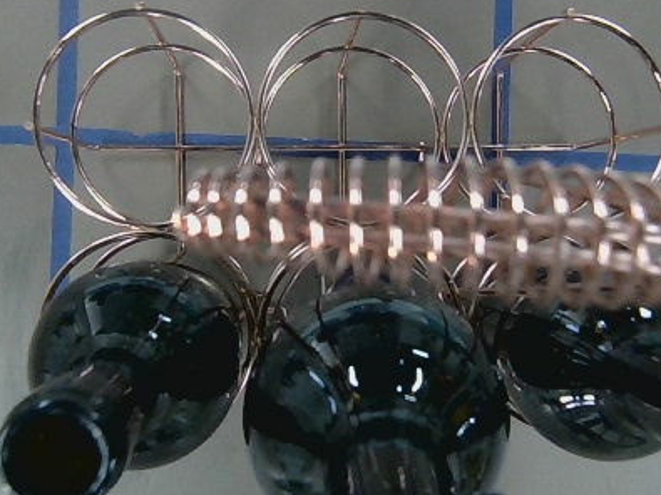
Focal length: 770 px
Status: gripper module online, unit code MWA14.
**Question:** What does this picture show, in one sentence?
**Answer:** The picture shows a metal ring rack holding dark glass bottles, with a blurry copper-coloured coiled object in front and a grey surface with blue lines behind.

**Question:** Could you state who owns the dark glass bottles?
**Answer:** The photo does not show who owns the bottles, so I cannot tell.

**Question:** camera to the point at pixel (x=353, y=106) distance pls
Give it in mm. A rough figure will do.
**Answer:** 422 mm.

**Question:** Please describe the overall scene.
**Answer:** Dark glass bottles rest in the lower row of a metal wire rack made of circular rings, while the rings above them are empty. A blurry, copper-coloured coiled wire object extends in from the right in front of the rack. Behind everything is a grey surface marked with blue lines.

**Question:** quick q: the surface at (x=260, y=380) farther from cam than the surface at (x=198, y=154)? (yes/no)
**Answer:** No.

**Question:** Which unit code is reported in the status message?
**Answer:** The reported unit code is MWA14.

